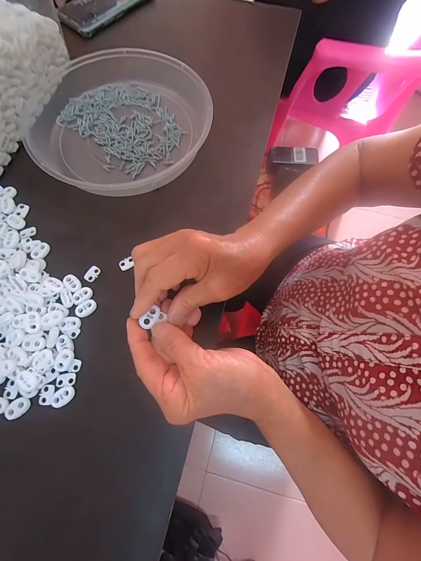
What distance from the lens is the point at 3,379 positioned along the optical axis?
247 millimetres

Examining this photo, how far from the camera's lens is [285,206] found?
260 millimetres

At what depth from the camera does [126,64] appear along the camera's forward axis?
0.378 metres

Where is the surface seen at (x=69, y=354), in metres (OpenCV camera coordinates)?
(-0.143, 0.075, 0.253)

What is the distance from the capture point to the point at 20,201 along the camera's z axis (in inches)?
12.46

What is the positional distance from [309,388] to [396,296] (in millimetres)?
146

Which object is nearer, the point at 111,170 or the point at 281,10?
the point at 111,170

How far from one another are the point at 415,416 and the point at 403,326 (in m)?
0.064

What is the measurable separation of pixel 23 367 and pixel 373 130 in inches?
45.03

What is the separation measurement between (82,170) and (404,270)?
0.382 m

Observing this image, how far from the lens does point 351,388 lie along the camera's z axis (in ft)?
0.754

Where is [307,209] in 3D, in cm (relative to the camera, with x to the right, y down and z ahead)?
(9.9, -7.3, 25.6)

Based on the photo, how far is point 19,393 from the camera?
0.245m

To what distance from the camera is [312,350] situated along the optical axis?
0.971 feet

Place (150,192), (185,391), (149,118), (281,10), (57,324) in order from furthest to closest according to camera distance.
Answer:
(281,10), (149,118), (150,192), (57,324), (185,391)

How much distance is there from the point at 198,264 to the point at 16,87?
0.356 meters

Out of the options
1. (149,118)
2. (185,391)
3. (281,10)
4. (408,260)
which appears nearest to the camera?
(185,391)

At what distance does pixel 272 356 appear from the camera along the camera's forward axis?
0.362 metres

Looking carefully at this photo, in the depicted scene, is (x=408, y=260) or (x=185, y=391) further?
(x=408, y=260)

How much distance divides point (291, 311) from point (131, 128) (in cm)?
34.0

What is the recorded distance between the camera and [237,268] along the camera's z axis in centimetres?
20.8

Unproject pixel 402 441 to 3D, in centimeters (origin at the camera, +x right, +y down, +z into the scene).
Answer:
(14.0, 11.8, 18.2)

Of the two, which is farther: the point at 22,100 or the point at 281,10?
the point at 281,10
